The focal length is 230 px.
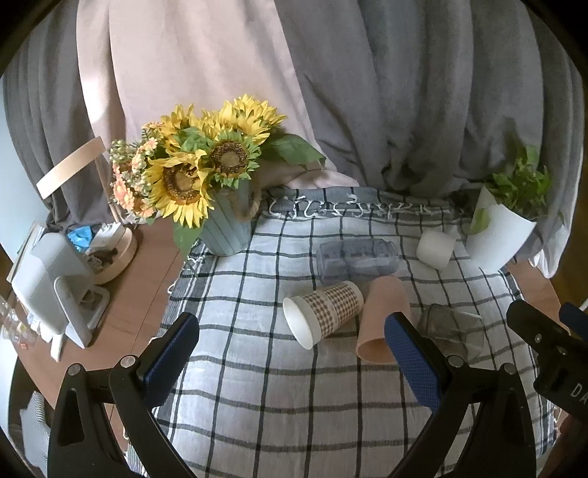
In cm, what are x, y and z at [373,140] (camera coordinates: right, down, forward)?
(15.8, -20.8, 37.5)

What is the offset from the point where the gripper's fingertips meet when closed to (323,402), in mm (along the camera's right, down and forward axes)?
(40, 153, 100)

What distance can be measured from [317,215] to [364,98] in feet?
0.864

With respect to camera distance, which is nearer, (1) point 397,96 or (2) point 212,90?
(1) point 397,96

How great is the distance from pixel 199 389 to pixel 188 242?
7.84 inches

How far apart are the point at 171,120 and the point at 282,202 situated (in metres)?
0.293

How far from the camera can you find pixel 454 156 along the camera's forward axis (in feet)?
1.100

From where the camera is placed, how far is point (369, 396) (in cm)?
22.8

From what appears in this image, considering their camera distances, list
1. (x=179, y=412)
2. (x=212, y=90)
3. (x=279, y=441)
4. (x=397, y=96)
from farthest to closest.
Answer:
1. (x=212, y=90)
2. (x=397, y=96)
3. (x=179, y=412)
4. (x=279, y=441)

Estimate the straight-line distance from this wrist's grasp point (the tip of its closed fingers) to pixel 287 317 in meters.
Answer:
0.187

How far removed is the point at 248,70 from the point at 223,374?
479 mm

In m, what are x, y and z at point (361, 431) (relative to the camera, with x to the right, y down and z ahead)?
(0.084, 0.219, 0.196)

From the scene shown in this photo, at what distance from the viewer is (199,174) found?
0.214m

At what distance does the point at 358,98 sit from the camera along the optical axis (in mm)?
313

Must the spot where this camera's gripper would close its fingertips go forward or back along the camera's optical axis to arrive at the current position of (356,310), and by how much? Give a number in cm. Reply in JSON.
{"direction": "forward", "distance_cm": 15.6}

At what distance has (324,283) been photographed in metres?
0.362

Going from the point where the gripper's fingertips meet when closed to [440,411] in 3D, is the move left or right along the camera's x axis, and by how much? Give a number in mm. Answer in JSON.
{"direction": "right", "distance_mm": 44}

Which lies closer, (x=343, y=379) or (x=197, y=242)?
(x=343, y=379)

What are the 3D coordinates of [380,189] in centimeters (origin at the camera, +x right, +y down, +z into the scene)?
(20.5, -13.7, 47.5)

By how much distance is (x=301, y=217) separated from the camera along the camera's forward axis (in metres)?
0.488

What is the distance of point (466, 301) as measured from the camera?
0.993ft

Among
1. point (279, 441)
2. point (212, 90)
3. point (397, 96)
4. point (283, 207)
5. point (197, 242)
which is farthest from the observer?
point (283, 207)

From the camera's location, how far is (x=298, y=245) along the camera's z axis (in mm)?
427

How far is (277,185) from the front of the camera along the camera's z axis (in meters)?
0.498

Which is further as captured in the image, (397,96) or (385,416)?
(397,96)

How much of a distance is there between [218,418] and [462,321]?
0.385 metres

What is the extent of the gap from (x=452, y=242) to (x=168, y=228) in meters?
0.620
